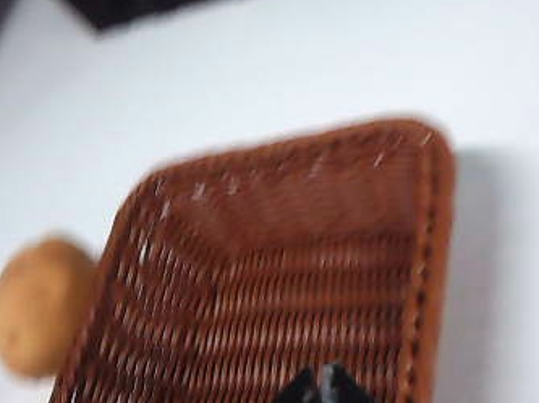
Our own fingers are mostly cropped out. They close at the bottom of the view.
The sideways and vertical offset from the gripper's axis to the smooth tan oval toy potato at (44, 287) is 16 centimeters left and 10 centimeters down.
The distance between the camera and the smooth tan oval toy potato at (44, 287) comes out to 42 centimeters.
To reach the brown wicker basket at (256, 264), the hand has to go left.
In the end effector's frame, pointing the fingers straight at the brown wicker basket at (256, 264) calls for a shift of 4 centimeters left and 9 centimeters down.
